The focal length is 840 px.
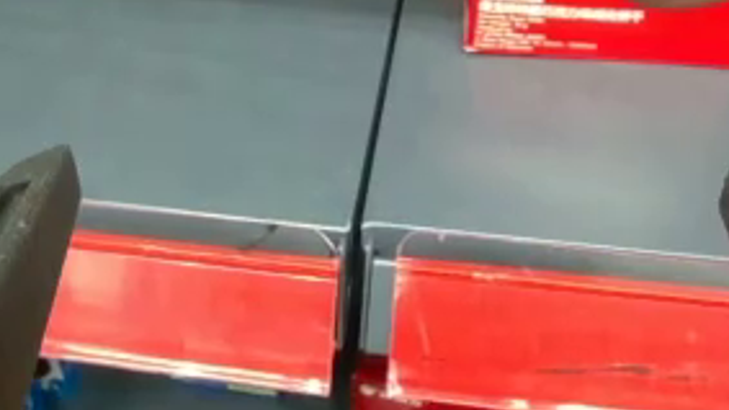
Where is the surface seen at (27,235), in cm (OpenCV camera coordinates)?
(-4.1, 0.4, 10.2)

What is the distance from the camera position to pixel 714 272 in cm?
23.9

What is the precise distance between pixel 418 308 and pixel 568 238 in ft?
0.16

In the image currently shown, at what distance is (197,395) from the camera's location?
26.46 inches

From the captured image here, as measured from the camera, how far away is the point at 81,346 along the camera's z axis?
26.4cm

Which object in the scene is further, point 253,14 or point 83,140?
point 253,14

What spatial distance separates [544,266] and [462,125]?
0.06m

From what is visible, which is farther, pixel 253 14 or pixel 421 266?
pixel 253 14

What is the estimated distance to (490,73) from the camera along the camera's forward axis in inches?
12.04

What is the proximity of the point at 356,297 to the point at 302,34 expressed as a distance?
0.381 feet

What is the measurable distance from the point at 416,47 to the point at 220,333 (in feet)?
0.44

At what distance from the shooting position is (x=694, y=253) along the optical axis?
0.24 meters

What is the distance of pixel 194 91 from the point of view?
0.29 meters

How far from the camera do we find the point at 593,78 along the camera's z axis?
305 mm

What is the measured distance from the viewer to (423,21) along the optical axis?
33.2 cm

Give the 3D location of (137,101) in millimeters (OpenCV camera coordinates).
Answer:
(-79, -36, 289)

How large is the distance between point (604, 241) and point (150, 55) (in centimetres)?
17.6

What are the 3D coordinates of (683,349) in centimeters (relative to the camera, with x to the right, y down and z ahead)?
(9.1, 4.1, 23.9)

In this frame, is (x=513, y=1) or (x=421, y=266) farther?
(x=513, y=1)

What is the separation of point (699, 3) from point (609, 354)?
133 mm

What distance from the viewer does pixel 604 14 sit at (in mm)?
299
